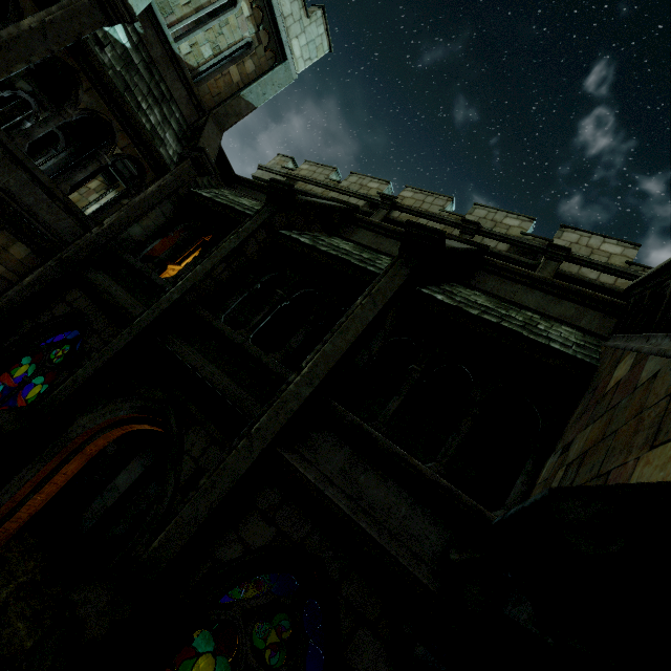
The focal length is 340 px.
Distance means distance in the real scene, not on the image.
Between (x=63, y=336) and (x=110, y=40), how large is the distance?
6.36 meters

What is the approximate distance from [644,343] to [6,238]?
1075 centimetres

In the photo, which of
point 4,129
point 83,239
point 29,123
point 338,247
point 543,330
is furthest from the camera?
point 4,129

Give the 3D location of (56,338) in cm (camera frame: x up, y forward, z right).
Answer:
(-6, 736, -613)

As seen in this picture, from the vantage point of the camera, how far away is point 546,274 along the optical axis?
1020 centimetres

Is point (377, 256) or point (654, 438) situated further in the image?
point (377, 256)

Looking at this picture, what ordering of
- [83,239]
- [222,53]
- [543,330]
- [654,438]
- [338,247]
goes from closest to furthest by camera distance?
[654,438], [543,330], [338,247], [83,239], [222,53]

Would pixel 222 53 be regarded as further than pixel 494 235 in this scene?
No

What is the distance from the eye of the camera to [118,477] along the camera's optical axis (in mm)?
9414

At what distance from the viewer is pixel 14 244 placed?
7.11 metres

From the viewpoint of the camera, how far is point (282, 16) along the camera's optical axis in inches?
407

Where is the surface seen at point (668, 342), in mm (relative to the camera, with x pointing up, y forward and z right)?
(-54, 2672, 2651)

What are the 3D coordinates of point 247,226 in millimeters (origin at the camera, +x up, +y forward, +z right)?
(2311, 7145, -1864)

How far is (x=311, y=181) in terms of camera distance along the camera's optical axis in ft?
51.6

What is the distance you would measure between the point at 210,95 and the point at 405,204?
25.1 ft

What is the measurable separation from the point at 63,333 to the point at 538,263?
1291cm

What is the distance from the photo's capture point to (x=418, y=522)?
376 cm

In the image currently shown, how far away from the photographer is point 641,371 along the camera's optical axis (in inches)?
99.0

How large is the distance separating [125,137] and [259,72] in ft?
17.6

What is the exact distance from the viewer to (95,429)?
5.67 meters

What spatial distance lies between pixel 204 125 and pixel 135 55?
6.59 feet

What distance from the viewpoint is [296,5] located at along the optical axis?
10484 mm

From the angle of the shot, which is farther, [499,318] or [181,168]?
[181,168]
